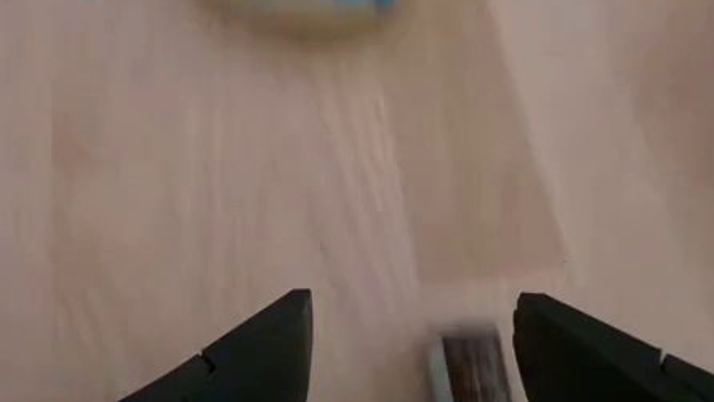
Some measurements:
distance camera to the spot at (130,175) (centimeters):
13.5
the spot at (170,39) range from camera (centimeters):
15.4
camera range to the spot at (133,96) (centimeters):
14.4
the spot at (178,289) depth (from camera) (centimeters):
12.7
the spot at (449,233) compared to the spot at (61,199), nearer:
spot at (61,199)
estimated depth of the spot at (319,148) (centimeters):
15.2
